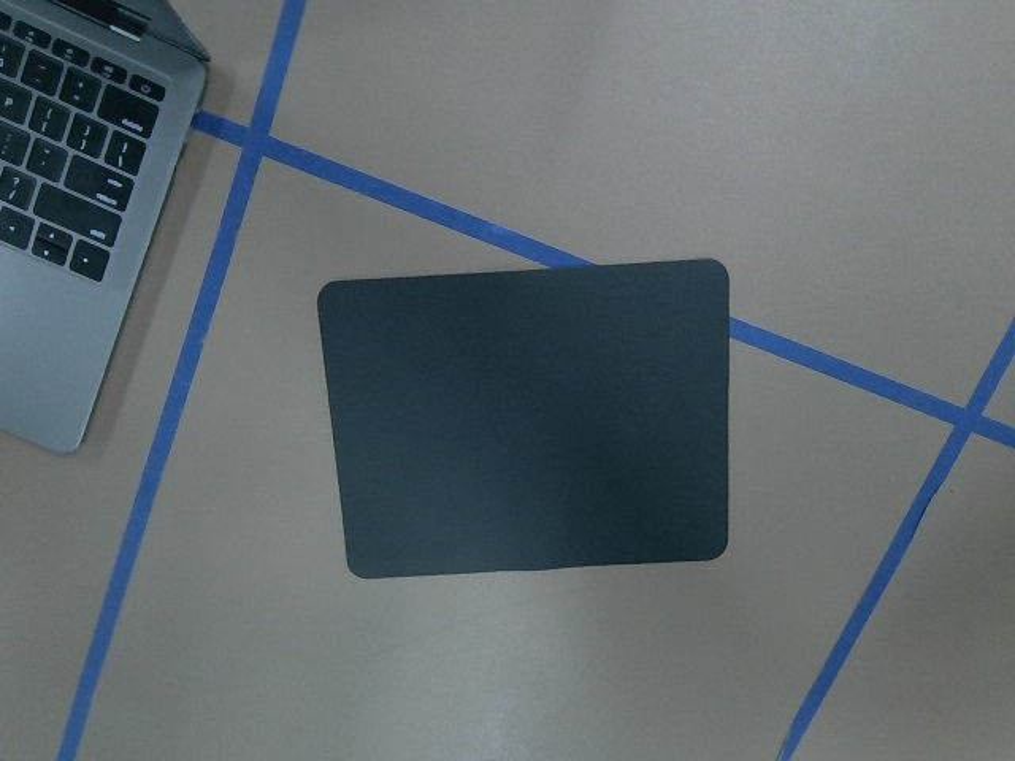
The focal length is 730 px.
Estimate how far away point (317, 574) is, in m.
0.407
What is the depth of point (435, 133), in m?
0.356
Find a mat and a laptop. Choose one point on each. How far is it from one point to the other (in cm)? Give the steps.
Mat: pixel (527, 416), depth ~ 38.7 cm
Laptop: pixel (64, 208), depth ~ 35.6 cm
Offset across the image ~ 24.9 cm
Depth offset = 38.7 - 35.6 = 3.1 cm
Distance = sqrt(offset across the image**2 + depth offset**2) = sqrt(24.9**2 + 3.1**2) = 25.1 cm
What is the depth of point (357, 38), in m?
0.347
